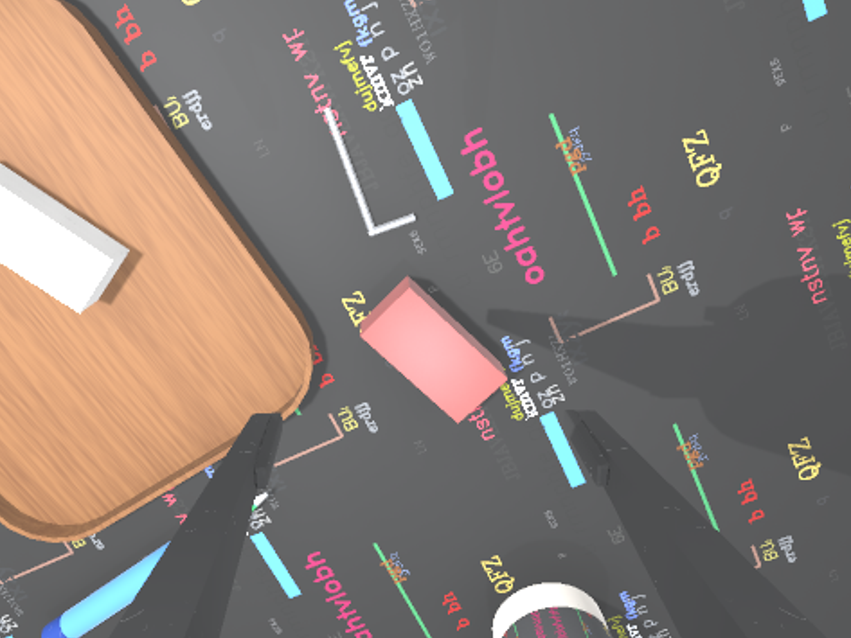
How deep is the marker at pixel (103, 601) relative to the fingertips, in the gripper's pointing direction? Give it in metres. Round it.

Around 0.11 m to go.

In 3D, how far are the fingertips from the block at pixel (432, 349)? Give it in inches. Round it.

4 in away.

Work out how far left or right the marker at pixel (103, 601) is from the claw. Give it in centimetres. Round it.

14 cm to the left.

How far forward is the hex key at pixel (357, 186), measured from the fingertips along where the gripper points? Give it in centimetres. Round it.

Around 12 cm forward.

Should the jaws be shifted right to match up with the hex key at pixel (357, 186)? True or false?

False.

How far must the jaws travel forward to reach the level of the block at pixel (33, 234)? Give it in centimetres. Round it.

About 11 cm.

